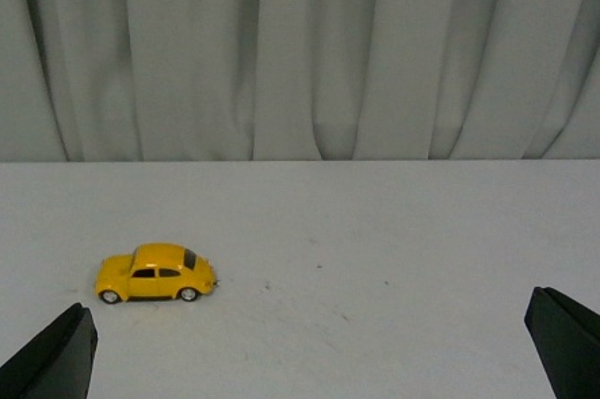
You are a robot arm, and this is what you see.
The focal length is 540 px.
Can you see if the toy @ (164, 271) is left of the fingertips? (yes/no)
yes

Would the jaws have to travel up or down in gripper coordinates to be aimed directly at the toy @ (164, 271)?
down

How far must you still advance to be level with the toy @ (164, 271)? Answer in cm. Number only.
27.5

